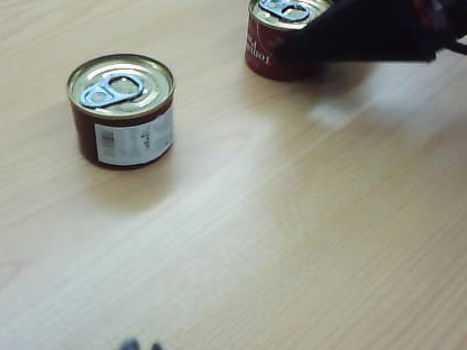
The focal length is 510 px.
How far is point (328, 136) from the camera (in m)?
0.295
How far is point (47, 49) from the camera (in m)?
0.361
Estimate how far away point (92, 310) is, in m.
0.214
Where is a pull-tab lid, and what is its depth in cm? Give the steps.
Location: (121, 110)
Endpoints: (68, 88), (172, 83)
Size in the image = sqrt((172 - 68)**2 + (88 - 83)**2) = 104 px
True size ~ 5.3 cm
Depth = focal length * true size / size in the image = 510 * 5.3 / 104 = 26.0 cm
